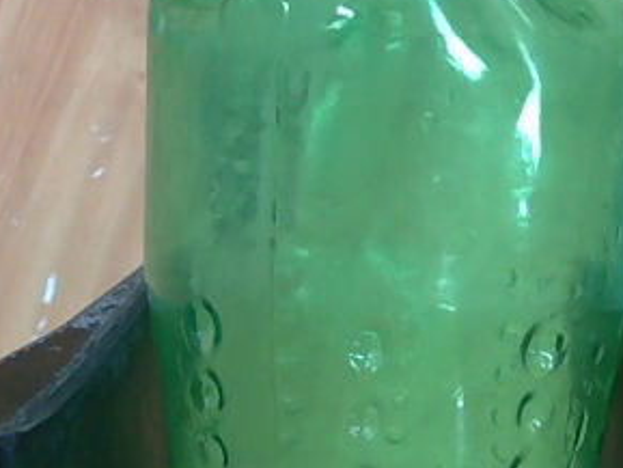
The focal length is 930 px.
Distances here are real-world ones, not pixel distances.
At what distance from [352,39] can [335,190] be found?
1.4cm

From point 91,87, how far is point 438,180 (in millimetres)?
230

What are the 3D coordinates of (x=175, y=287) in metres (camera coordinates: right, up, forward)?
(-0.014, -0.006, 0.103)

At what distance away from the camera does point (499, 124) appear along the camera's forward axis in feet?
0.285

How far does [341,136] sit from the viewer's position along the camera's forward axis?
8.7 cm

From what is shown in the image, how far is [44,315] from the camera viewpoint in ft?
0.961

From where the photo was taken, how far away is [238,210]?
3.65 inches

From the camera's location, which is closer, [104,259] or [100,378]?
[100,378]

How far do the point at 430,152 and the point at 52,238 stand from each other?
0.745 ft

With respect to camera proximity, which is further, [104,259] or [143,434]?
[104,259]

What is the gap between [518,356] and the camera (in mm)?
90

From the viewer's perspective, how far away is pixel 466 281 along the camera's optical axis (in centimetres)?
8.8

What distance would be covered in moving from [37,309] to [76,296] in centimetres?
1.2

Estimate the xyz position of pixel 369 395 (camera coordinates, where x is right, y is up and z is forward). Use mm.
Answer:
(6, -15, 89)

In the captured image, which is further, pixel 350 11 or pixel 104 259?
pixel 104 259

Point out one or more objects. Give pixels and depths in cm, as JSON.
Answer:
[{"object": "bottle", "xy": [395, 158], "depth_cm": 8.6}]

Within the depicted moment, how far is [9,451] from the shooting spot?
0.257 ft

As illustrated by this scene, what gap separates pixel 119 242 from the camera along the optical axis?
0.295 metres
